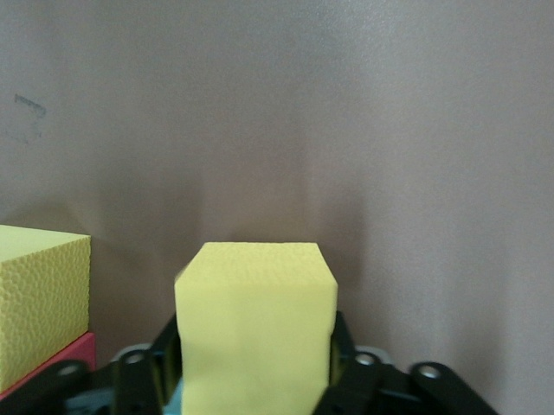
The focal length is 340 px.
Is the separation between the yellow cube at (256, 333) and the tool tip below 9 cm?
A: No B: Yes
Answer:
B
